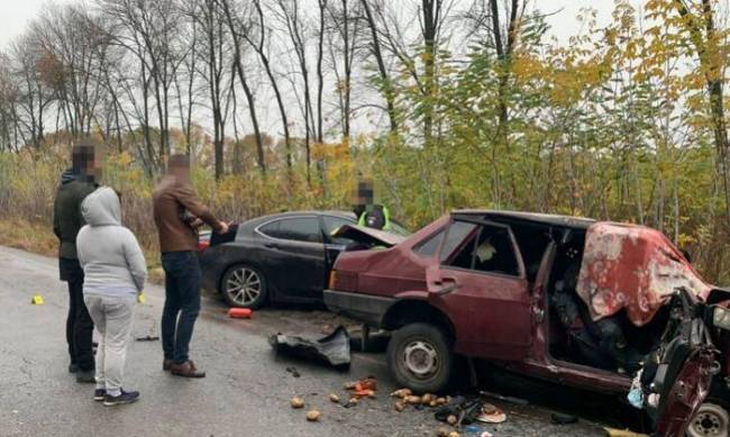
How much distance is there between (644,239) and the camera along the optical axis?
4.77m

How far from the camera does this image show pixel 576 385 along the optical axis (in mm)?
4762

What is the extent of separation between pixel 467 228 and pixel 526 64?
404 centimetres

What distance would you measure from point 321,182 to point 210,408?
1313cm

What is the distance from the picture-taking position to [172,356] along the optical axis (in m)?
5.85

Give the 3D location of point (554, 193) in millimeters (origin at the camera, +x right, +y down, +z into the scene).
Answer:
(2855, -373, 9680)

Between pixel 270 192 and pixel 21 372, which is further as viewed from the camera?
pixel 270 192

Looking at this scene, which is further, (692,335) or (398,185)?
(398,185)

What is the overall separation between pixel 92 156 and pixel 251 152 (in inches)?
1345

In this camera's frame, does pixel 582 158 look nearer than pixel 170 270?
No

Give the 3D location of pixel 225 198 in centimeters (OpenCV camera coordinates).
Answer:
(-372, -54, 1705)

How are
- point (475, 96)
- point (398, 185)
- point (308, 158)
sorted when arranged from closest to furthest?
1. point (475, 96)
2. point (398, 185)
3. point (308, 158)

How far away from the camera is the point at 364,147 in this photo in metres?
13.8

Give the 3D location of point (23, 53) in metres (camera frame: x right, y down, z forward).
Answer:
(-20.34, -9.82, 38.16)

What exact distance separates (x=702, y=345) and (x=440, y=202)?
7175 mm

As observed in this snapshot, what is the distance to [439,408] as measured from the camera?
16.6 feet

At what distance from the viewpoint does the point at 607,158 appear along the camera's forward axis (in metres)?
9.10

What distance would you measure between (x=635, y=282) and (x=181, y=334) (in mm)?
3703

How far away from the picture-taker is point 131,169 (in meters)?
25.0

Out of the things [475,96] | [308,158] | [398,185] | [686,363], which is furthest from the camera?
[308,158]

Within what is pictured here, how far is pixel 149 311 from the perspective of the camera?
28.2 ft

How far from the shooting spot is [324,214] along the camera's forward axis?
900 centimetres

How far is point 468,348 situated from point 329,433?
1.35 metres
